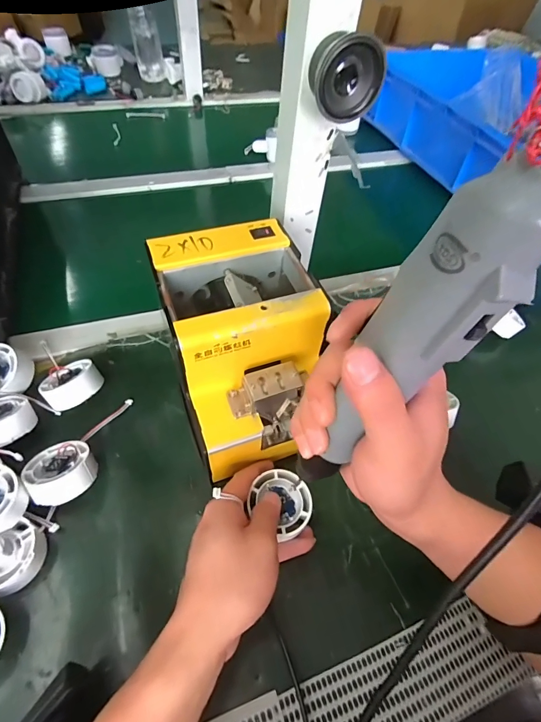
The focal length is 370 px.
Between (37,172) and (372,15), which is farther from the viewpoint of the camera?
(372,15)

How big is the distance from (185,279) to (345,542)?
266mm

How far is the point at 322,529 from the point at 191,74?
963 millimetres

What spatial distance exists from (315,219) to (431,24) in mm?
2183

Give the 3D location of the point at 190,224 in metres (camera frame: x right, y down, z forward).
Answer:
(-0.236, -0.403, 1.090)

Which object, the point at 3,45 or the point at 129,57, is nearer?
the point at 3,45

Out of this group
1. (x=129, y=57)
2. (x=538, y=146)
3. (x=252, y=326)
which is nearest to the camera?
(x=538, y=146)

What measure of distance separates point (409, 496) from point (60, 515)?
29.6 centimetres

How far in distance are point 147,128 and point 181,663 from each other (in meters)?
1.214

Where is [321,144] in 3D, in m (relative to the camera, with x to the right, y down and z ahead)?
(0.045, -0.193, 0.329)

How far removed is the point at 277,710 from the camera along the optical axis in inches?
9.99

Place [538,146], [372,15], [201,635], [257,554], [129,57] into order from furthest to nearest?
[372,15] → [129,57] → [257,554] → [201,635] → [538,146]

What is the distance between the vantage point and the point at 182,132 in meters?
1.021

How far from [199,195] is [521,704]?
117.7 centimetres

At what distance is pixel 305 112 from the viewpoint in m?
0.302

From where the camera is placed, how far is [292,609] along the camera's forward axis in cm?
28.8

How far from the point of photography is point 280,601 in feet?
0.952

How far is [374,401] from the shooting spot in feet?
0.518

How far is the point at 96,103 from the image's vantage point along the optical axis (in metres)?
0.825

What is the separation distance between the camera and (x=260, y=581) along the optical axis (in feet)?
0.759

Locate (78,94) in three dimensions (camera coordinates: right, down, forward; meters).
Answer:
(-0.442, -0.614, 0.851)

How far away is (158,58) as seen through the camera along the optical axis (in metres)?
0.904
